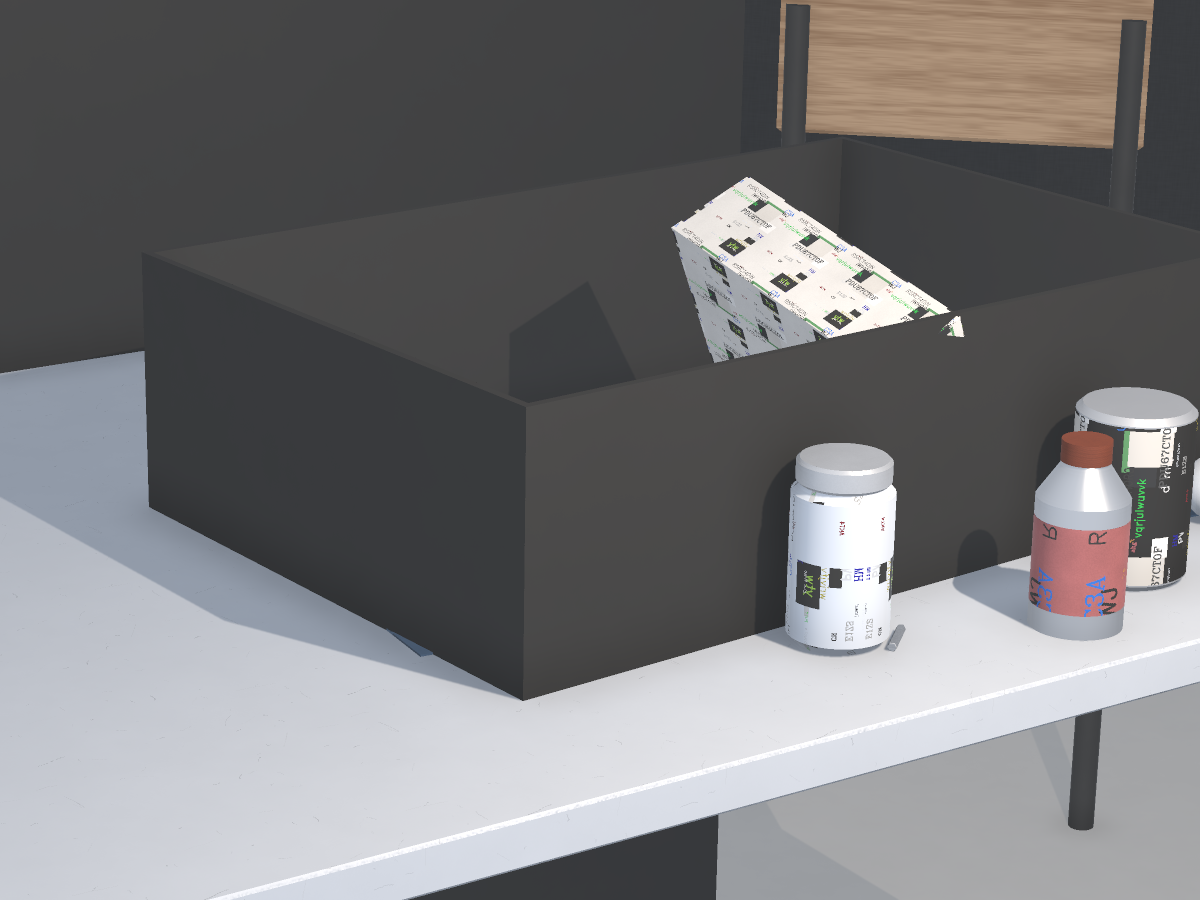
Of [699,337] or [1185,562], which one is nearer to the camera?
[1185,562]

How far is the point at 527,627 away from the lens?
5.626ft

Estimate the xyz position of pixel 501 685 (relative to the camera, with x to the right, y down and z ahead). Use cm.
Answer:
(-5.5, 13.1, 174.1)

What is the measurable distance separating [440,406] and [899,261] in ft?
2.125

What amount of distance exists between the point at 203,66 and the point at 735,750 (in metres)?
0.873

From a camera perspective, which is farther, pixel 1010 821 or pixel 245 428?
pixel 1010 821

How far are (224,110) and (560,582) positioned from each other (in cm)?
74.9

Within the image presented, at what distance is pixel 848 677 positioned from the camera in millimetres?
1768

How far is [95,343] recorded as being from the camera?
91.94 inches

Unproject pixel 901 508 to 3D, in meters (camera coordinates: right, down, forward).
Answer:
(0.181, 0.035, 1.879)

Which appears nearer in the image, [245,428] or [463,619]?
[463,619]

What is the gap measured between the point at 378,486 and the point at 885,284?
340 millimetres

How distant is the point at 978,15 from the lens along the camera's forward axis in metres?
3.549

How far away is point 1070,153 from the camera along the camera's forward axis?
4.572 metres

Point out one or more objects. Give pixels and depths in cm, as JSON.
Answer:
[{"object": "jar", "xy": [841, 549], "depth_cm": 177.3}]

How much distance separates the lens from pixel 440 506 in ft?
5.761

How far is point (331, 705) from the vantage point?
67.56 inches

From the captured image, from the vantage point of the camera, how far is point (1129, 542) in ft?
6.213
